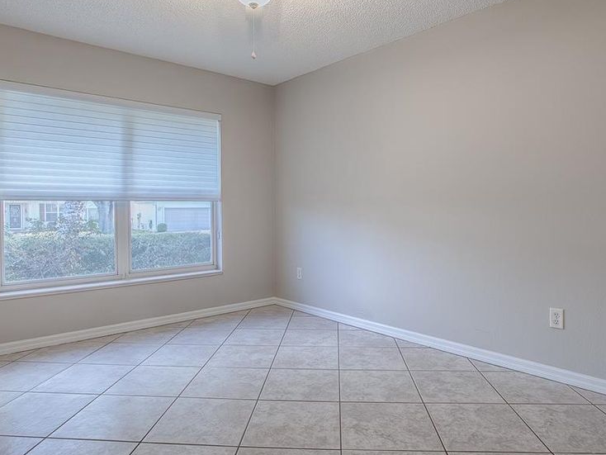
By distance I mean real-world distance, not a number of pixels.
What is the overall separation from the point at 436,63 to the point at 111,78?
2760 millimetres

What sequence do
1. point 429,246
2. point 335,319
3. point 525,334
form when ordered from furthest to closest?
1. point 335,319
2. point 429,246
3. point 525,334

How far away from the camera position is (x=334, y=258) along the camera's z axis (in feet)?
13.4

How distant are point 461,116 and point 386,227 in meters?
1.09

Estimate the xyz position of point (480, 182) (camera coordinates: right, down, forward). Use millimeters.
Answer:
(1270, -327, 2905)

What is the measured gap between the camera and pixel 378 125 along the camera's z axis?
3.59 metres

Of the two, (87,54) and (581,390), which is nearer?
(581,390)

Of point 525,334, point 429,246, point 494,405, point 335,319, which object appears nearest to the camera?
point 494,405

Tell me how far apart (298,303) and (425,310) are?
1.61 meters

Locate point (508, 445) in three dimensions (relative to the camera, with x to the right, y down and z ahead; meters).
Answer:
(0.95, 1.00, 1.90)

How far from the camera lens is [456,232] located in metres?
3.06

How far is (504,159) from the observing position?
2.77 metres

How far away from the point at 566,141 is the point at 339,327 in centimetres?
237

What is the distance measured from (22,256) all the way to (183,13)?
7.50 ft

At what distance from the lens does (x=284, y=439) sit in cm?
200

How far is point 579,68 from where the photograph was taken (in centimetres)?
240

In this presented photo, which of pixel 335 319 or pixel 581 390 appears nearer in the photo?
pixel 581 390

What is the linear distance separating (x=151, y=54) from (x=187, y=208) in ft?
4.86

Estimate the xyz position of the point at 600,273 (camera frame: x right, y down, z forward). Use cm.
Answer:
(175, 27, 238)

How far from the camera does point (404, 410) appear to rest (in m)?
2.25

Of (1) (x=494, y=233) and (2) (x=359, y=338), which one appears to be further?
(2) (x=359, y=338)

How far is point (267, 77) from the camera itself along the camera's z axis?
4393mm

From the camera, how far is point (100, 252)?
3.79 metres
